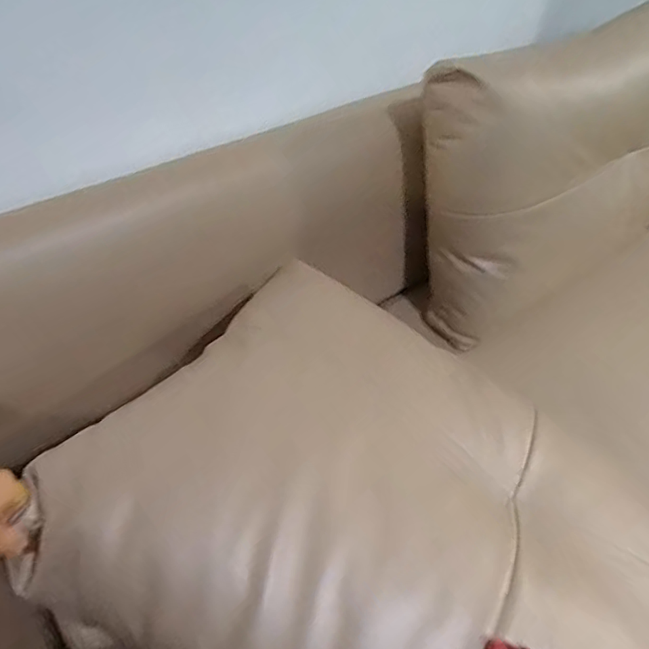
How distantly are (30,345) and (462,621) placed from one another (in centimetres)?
62.5

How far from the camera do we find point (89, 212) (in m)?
0.731

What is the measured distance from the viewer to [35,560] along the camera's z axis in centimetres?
46.6

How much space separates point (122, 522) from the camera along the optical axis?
0.465 metres

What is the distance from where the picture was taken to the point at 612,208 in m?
0.986

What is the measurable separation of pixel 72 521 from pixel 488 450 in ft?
1.382

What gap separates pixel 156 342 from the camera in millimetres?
823

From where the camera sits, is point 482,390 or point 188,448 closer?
point 188,448

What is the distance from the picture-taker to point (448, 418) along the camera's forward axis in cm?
64.0

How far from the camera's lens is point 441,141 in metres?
0.858

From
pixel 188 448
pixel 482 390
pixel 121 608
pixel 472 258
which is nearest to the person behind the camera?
pixel 121 608

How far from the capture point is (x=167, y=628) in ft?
1.479

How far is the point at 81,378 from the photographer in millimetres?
790

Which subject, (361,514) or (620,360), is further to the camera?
(620,360)

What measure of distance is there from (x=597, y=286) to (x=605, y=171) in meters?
0.234

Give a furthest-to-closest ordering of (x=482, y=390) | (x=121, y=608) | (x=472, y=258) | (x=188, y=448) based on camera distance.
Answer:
(x=472, y=258)
(x=482, y=390)
(x=188, y=448)
(x=121, y=608)

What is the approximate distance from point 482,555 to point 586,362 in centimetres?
64.5

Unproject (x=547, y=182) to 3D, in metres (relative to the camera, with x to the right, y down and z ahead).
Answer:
(0.382, -0.244, 0.902)

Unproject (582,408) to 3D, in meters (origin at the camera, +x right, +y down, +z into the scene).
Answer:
(0.457, 0.149, 0.956)

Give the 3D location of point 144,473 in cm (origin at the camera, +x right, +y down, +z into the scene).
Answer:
(-15.8, 13.0, 49.2)

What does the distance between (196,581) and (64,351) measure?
0.439 m

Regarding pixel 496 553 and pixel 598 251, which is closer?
pixel 496 553

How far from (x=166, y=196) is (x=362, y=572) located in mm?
544
